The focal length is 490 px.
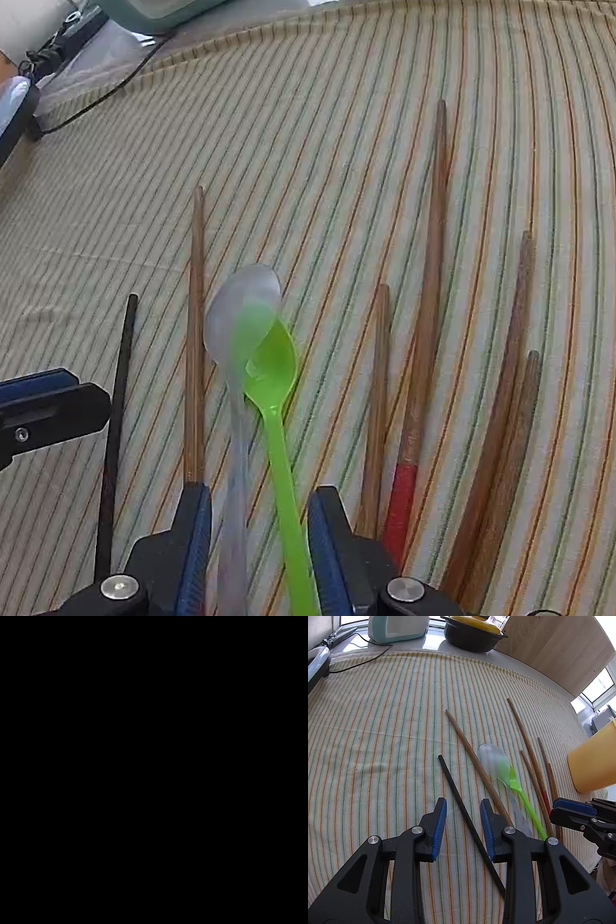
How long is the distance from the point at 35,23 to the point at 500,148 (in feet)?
2.21

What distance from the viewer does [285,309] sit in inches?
7.57

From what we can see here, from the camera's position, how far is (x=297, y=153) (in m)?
0.23

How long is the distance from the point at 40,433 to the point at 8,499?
3.52 inches

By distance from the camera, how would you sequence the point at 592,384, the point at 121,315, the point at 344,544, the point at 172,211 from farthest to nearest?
the point at 172,211
the point at 121,315
the point at 592,384
the point at 344,544

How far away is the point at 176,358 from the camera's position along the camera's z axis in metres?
0.20

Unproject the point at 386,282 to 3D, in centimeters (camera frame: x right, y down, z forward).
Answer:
(3.0, -1.0, 18.3)

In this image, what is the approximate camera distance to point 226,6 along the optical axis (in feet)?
1.26

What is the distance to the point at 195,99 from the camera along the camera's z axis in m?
0.30

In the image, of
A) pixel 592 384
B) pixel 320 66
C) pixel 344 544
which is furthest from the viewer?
pixel 320 66

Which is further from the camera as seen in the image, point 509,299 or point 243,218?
point 243,218

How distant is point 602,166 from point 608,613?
170mm

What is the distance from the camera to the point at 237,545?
0.15 m

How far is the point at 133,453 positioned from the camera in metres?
0.18

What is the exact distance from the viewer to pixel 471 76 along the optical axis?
22.6 centimetres

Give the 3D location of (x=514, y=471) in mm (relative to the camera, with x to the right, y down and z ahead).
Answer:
(64, 47, 132)

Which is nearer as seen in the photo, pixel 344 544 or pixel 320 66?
pixel 344 544

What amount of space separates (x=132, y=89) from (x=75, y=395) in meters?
0.28

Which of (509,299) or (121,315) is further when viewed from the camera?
(121,315)

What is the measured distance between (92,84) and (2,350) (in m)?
0.28

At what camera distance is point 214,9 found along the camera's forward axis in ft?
1.28

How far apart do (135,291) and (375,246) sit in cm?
11.8

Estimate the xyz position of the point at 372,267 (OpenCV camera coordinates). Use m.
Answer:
(0.025, -0.016, 0.189)
